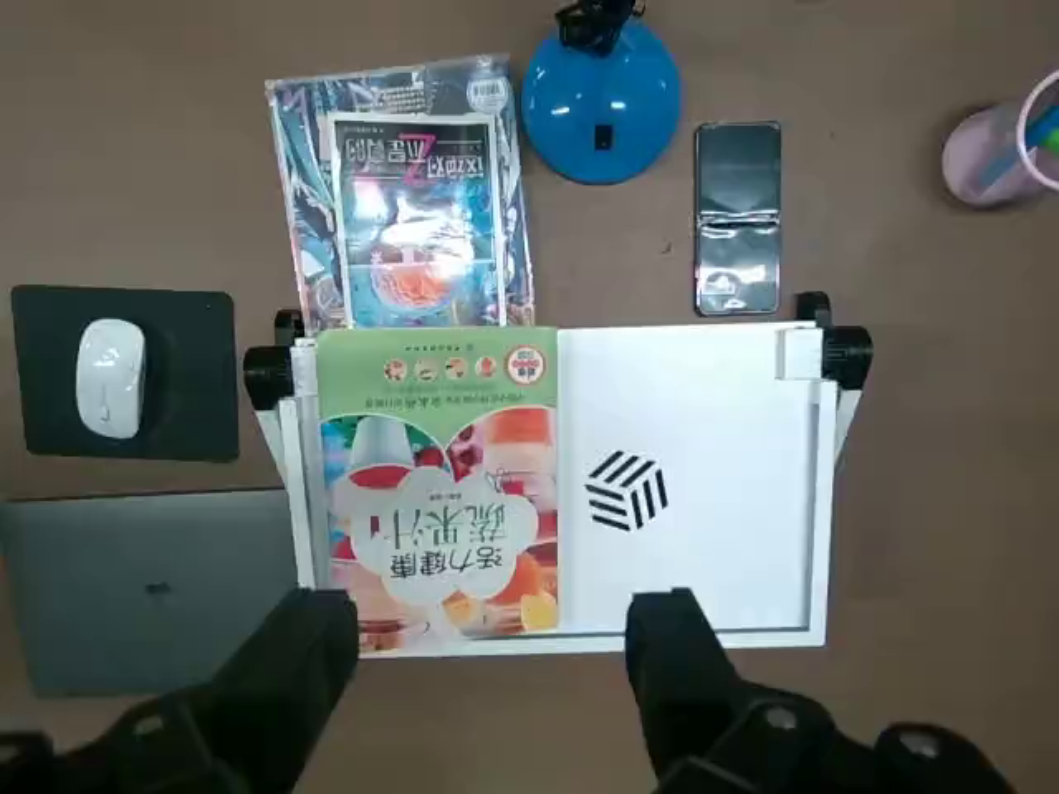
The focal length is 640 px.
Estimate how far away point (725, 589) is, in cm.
51.5
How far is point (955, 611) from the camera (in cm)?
64.1
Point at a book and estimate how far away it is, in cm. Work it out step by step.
Position in the image: (436, 414)
Endpoints: (437, 328), (441, 642)
Span in pixels = √((441 − 437)² + (642 − 328)²) = 314 px
True span ≈ 24.2 cm
Distance from the camera = focal length × true span / span in pixels = 640 × 24.2 / 314 = 49.3 cm
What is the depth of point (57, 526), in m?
0.62
